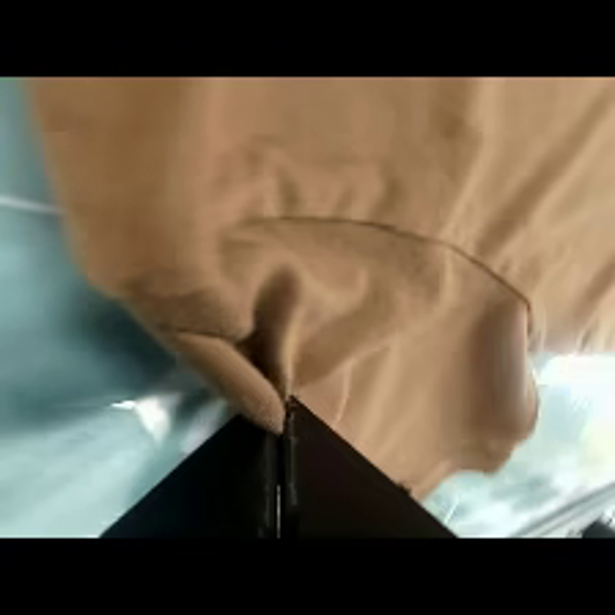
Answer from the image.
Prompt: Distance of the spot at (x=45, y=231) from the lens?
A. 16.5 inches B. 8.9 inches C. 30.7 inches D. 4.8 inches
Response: D.

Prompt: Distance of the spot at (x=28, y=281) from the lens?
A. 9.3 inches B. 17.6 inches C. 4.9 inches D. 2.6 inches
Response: C.

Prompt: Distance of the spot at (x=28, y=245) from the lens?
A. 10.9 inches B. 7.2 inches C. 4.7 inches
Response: C.

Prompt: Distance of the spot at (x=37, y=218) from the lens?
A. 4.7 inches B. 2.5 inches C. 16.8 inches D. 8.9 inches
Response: A.

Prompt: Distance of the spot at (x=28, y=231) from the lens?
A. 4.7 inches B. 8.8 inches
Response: A.

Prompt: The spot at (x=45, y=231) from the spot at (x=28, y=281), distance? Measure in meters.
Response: 0.010 meters

